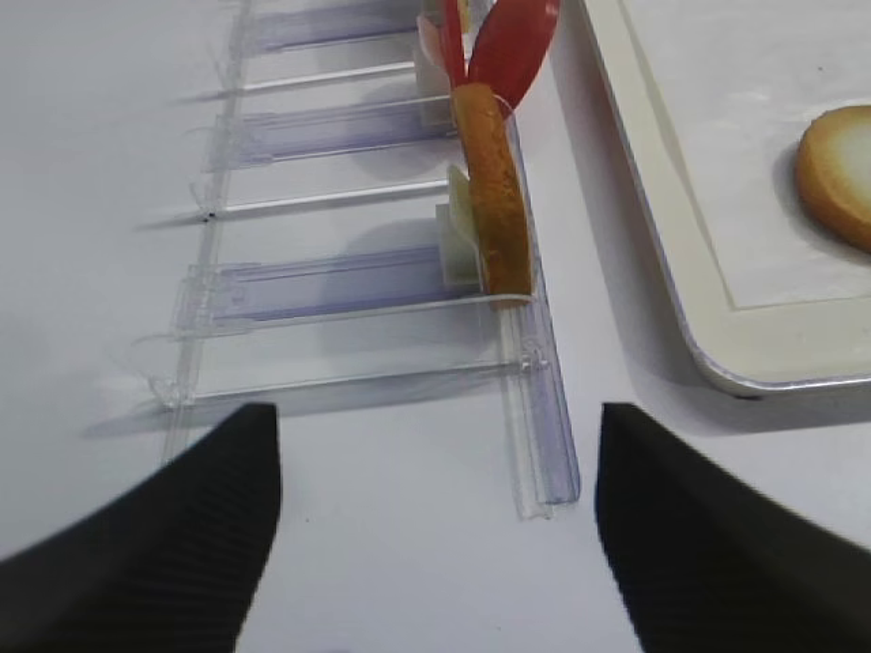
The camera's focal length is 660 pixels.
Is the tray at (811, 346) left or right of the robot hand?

right

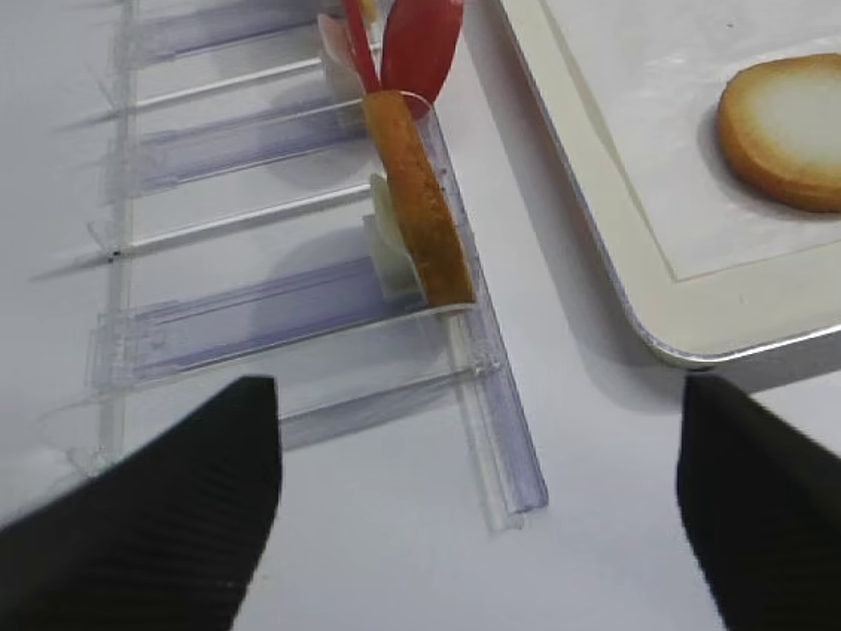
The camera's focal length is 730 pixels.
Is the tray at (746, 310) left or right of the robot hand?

right

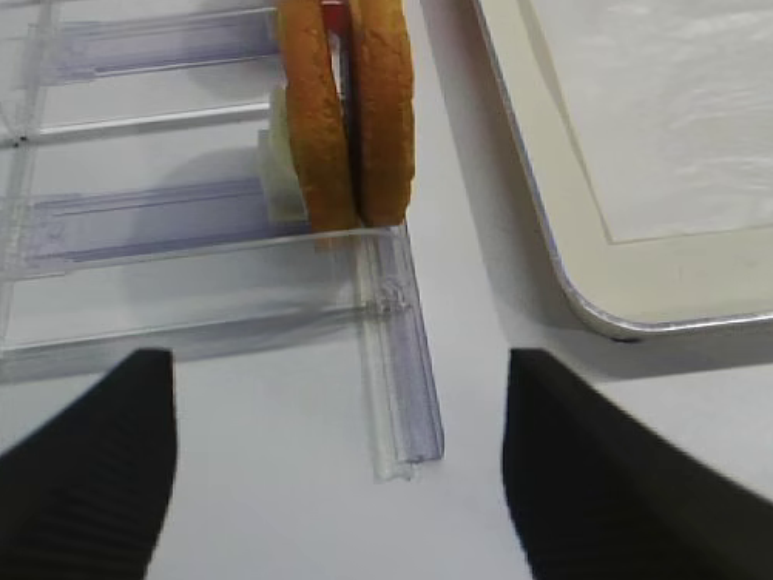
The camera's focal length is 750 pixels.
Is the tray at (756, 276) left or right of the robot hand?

right

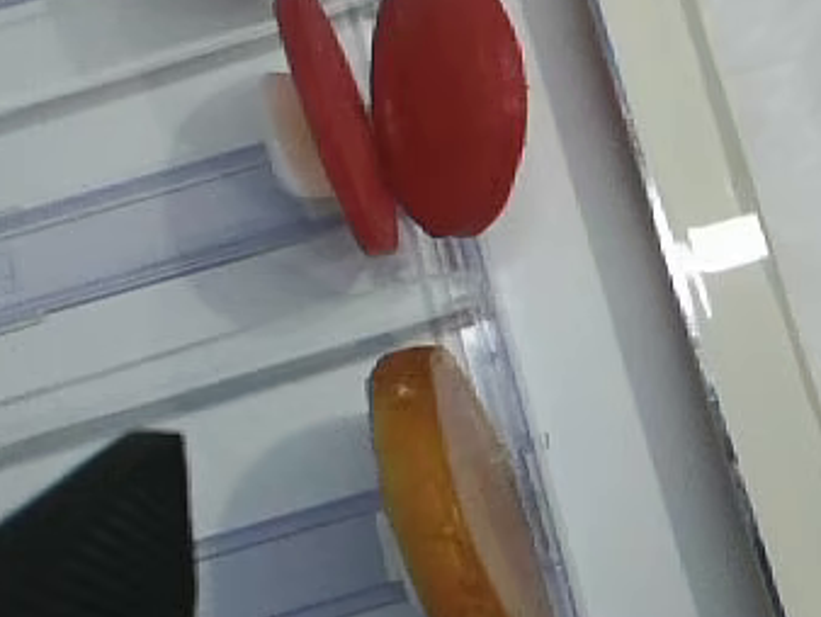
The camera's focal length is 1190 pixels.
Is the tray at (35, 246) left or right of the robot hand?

left

